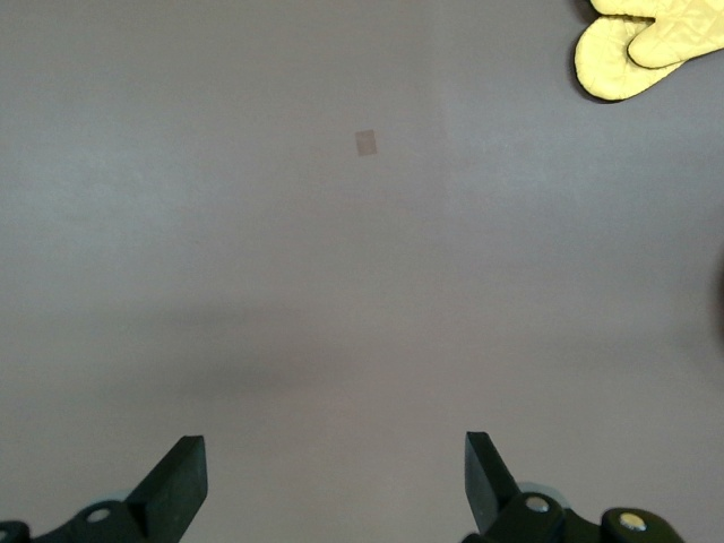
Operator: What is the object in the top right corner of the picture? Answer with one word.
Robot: Mitt
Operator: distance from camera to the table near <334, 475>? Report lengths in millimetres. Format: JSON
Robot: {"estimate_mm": 602}
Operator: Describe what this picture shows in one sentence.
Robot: An open two-fingered black gripper is held over a mostly bare grey surface, with yellow quilted oven mitts in one corner and a small brownish square near the upper middle.
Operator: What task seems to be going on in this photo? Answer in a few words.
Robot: Possibly reaching for something; it's unclear
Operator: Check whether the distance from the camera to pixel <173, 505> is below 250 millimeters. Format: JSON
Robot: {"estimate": true}
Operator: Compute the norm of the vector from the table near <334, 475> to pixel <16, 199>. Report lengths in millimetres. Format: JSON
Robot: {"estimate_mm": 557}
